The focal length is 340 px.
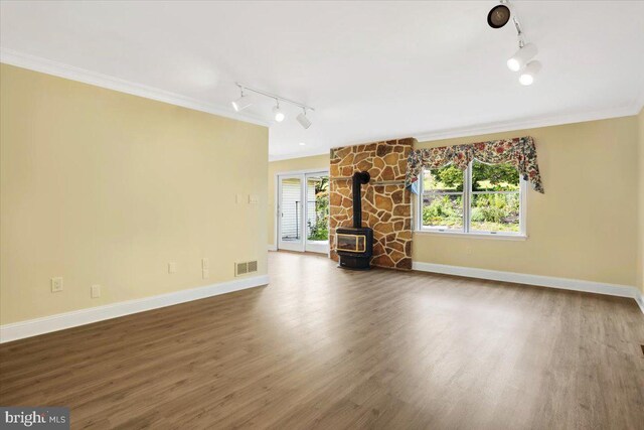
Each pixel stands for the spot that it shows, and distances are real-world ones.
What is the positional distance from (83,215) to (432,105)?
163 inches

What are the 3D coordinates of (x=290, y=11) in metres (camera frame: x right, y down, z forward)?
(-0.21, -1.37, 2.28)

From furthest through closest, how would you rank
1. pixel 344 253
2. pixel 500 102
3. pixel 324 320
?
pixel 344 253 > pixel 500 102 > pixel 324 320

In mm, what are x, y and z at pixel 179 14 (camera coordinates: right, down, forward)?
(-980, -1379, 2320)

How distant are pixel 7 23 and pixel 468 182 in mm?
5883

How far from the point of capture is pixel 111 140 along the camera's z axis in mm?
3525

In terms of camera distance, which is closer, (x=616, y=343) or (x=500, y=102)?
(x=616, y=343)

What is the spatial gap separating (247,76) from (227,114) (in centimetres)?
131

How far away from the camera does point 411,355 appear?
268cm

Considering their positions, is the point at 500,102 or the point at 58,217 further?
the point at 500,102

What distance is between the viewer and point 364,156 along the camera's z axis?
691 centimetres

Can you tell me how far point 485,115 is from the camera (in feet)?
15.7

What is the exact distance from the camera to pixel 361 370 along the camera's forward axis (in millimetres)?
2439

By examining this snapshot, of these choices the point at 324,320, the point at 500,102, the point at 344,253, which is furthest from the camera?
the point at 344,253

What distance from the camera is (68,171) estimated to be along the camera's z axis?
3.24m

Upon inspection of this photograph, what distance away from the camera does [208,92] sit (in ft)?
12.7

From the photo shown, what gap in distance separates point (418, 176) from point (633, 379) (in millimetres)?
4262

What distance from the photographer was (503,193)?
17.8 feet

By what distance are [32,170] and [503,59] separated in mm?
4328

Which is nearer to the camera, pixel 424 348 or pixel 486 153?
pixel 424 348

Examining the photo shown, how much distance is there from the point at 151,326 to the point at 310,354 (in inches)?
66.9

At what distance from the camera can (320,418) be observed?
1.89 meters

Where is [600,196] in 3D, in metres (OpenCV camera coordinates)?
(3.80, -0.25, 4.60)
